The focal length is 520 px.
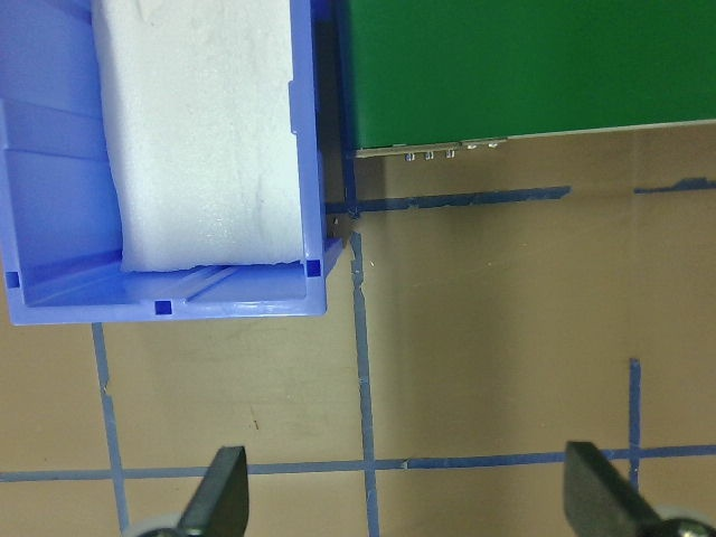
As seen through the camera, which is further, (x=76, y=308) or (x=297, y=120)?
(x=76, y=308)

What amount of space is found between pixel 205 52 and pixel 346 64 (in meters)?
0.119

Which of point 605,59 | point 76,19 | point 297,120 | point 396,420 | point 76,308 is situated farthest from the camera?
point 396,420

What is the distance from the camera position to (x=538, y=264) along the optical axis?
1.471ft

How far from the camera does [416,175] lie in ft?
1.443

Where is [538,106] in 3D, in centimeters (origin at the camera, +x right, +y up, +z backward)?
(12.2, 11.3, -35.7)

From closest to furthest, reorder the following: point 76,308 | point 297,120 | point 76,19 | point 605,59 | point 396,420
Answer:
1. point 297,120
2. point 76,308
3. point 605,59
4. point 76,19
5. point 396,420

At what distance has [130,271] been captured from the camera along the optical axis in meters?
0.425

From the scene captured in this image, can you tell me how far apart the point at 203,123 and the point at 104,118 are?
0.078m

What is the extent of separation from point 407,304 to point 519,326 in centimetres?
10.0

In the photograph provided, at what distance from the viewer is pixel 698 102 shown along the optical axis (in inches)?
13.89

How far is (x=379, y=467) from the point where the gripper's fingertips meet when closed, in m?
0.346

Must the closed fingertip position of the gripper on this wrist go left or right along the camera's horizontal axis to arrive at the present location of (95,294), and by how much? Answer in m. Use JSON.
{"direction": "left", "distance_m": 0.194}

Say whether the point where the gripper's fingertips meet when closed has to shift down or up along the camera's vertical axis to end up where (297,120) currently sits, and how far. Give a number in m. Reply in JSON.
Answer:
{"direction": "up", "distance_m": 0.145}

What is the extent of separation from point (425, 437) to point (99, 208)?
1.117ft

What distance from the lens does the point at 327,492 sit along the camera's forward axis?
1.603ft

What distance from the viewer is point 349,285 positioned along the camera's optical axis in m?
0.457

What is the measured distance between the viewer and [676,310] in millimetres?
451

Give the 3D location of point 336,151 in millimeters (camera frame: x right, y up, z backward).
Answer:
(-21, 101, -439)

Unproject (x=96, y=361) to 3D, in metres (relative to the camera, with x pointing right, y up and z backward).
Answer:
(-0.243, -0.084, -0.477)

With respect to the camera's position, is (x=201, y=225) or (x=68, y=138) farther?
(x=201, y=225)

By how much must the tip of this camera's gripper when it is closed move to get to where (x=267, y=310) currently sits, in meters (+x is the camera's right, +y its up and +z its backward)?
(-0.069, 0.033, -0.157)

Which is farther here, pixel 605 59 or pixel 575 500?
pixel 605 59

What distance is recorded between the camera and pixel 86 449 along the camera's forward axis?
19.33 inches

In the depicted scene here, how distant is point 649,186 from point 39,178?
0.464 m

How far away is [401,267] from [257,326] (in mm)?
138

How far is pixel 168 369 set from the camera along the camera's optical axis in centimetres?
47.5
